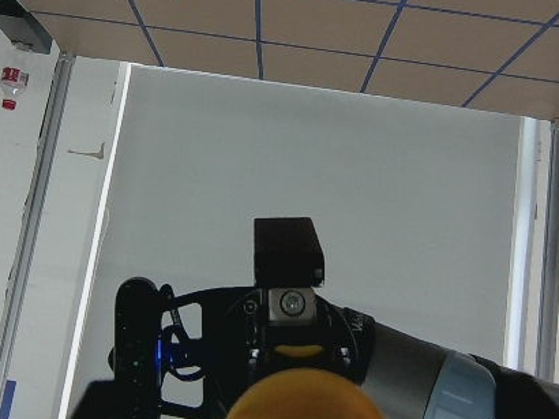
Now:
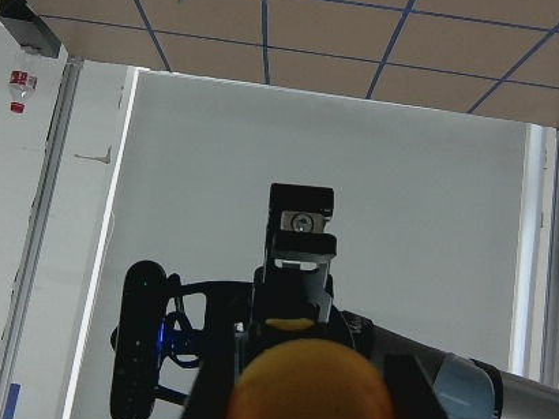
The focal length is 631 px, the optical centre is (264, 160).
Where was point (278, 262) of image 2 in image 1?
moved
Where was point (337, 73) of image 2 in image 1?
[331, 67]
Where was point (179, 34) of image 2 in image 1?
[172, 30]
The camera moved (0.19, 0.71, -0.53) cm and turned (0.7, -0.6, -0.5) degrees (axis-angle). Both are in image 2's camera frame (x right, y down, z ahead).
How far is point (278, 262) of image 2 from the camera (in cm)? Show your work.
In image 1: it moved, so can't triangulate
Depth by eye ≈ 35.9 cm
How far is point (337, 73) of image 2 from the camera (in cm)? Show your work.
In image 1: (331, 67)
Lens distortion: small
Without the rotation = (331, 67) rotated by (-0.7, 0.6, 0.5) degrees = (338, 75)
Parallax in y = 75 - 73 = 2 px, too small to triangulate
Depth by eye ≈ 119.1 cm
